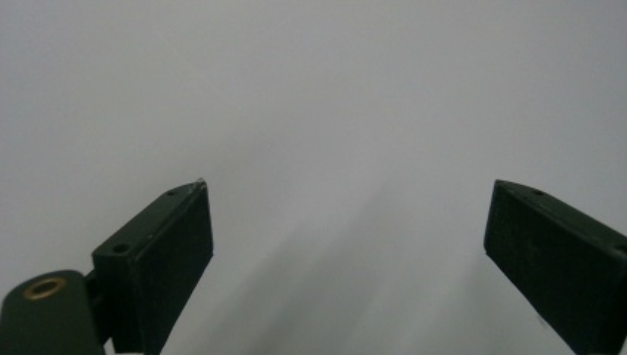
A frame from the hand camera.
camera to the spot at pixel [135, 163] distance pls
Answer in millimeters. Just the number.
165

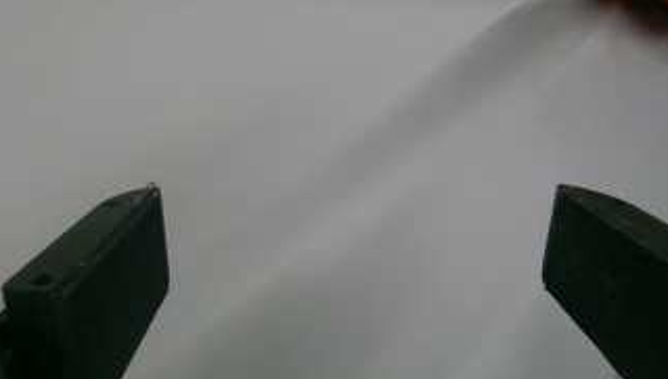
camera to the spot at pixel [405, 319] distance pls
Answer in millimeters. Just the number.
138

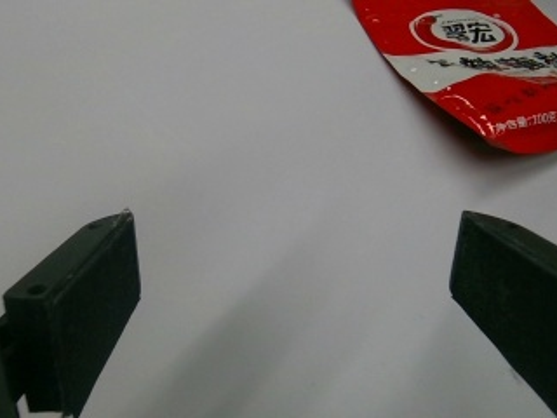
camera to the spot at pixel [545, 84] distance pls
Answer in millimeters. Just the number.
221

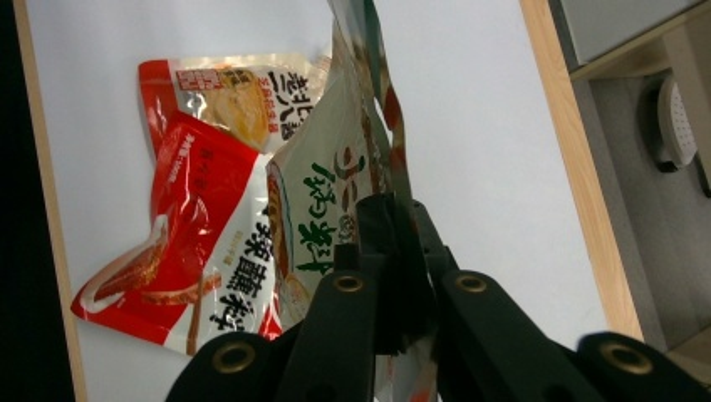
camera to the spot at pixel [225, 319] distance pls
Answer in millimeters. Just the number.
264

